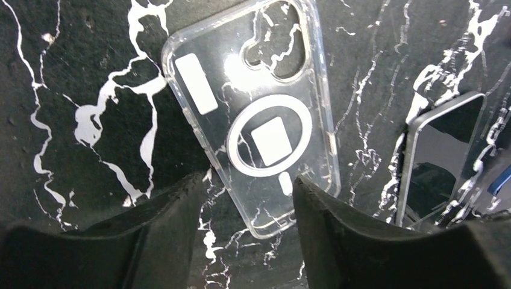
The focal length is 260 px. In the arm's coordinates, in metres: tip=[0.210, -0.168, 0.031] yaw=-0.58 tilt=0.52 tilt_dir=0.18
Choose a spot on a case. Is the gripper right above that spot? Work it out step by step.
Case: pixel (259, 114)
Spot straight below the gripper: (237, 164)
Gap right in the image ≈ 0.014 m
Gap up in the image ≈ 0.032 m
Image right, in the arm's axes = (cos(yaw), sin(yaw)) = (cos(-0.58), sin(-0.58)) = (0.836, -0.548)
Image up, in the arm's axes = (-sin(yaw), cos(yaw)) = (0.548, 0.836)
Move = gap right * image right + gap up * image up = 0.014 * (0.836, -0.548) + 0.032 * (0.548, 0.836) = (0.029, 0.019) m
Target = tip + move = (0.210, -0.168) + (0.029, 0.019) = (0.239, -0.149) m
Distance to move = sqrt(0.029^2 + 0.019^2) = 0.035 m
Lined up (within 0.02 m)? 0.035 >= 0.02, so no
